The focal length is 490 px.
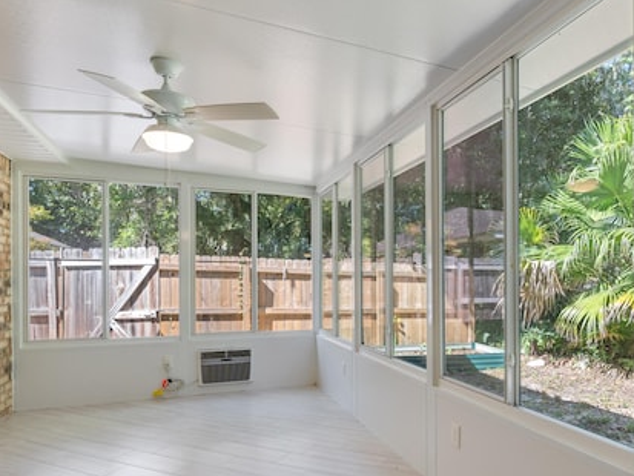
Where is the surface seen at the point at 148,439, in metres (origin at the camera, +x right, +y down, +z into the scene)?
(-1.36, 1.66, 4.11)

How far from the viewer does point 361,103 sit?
341 centimetres

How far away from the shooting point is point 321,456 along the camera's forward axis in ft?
11.7

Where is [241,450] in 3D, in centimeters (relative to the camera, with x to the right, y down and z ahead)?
(-57, 164, 377)

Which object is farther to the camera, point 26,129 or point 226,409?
point 226,409

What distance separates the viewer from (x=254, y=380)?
19.3ft

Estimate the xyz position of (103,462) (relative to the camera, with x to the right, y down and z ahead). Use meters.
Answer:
(-1.50, 1.60, 3.60)

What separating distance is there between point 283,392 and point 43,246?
2.97 m

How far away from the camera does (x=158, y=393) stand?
5524 mm

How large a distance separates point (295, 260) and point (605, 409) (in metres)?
4.74

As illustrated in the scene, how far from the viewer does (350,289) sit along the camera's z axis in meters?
5.01

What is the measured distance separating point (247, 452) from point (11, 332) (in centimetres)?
297

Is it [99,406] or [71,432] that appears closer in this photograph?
[71,432]

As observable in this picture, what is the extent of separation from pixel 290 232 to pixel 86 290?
2.34m

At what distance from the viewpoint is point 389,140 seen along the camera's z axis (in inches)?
154

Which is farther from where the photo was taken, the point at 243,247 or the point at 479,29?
the point at 243,247

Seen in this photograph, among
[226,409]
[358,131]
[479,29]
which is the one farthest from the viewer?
[226,409]

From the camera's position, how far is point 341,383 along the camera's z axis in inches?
199

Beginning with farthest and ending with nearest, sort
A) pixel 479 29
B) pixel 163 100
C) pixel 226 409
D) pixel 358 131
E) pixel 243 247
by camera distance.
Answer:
pixel 243 247 → pixel 226 409 → pixel 358 131 → pixel 163 100 → pixel 479 29

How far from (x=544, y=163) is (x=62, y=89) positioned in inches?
118

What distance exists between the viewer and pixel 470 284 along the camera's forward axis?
2.78m

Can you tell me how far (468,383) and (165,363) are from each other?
3.91 m

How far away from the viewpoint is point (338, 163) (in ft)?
17.1
